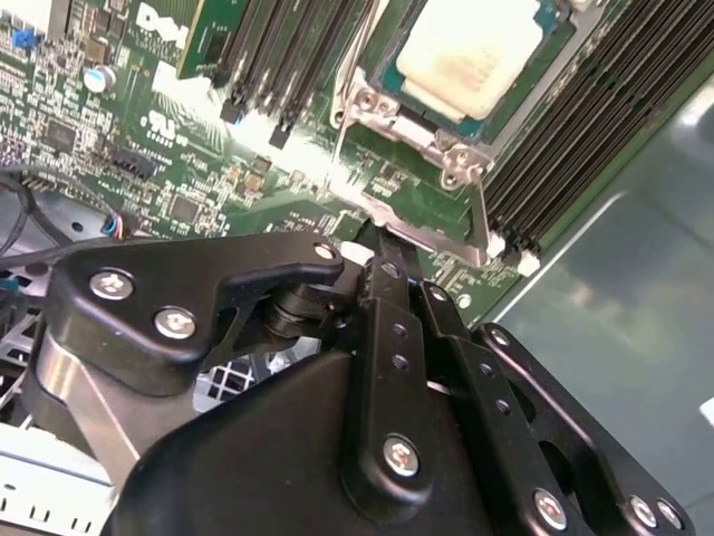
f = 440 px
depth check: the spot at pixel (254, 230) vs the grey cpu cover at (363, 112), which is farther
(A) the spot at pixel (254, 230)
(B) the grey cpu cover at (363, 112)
(A)

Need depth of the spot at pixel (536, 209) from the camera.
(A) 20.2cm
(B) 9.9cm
(A)

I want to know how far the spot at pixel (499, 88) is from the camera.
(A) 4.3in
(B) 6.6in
(B)

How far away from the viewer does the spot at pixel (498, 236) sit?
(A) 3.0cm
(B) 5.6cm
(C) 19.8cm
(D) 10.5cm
(C)

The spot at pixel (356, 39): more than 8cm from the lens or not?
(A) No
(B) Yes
(B)

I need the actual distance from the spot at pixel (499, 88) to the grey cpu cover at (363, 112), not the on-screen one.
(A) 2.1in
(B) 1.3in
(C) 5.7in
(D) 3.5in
(A)

